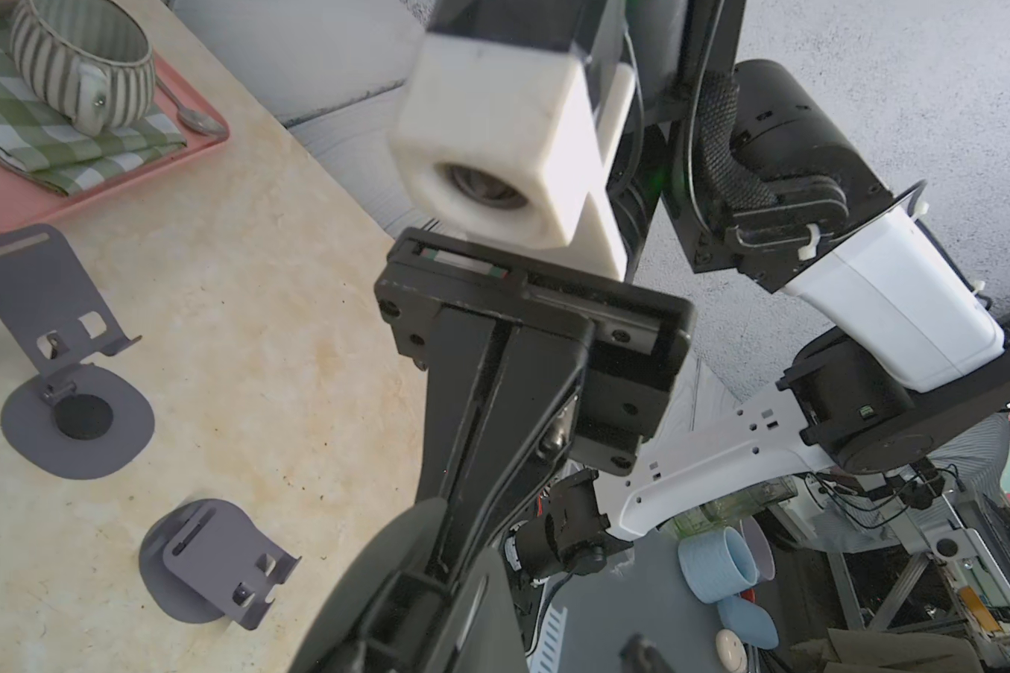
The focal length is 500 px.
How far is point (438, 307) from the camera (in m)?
0.148
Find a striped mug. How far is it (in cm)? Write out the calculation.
Pixel: (80, 46)
Endpoints: (44, 101), (122, 9)
Apparent size = √((122 − 44)² + (101 − 9)²) = 121 px
True size ≈ 10.8 cm
Depth = focal length × true size / apparent size = 500 × 10.8 / 121 = 44.6 cm
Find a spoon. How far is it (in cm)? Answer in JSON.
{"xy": [194, 118], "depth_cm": 55.2}
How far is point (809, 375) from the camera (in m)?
0.388
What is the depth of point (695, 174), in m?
0.193
